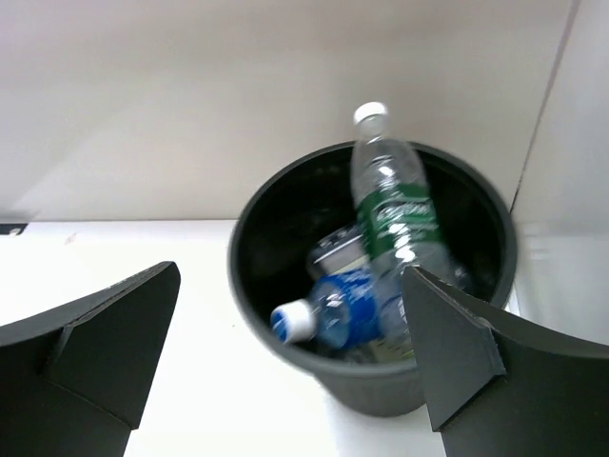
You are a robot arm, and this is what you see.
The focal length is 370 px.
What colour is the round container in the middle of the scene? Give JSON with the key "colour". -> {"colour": "black"}
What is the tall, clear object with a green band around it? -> It is a plastic bottle.
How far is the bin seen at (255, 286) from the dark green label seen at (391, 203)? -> 14.7 cm
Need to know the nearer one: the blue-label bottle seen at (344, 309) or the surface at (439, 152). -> the blue-label bottle seen at (344, 309)
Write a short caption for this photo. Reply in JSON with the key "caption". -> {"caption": "Gripper fingers in front of a round container of drink bottles"}
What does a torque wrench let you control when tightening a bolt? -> How much turning force is applied
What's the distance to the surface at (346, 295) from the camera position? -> 29.7 cm
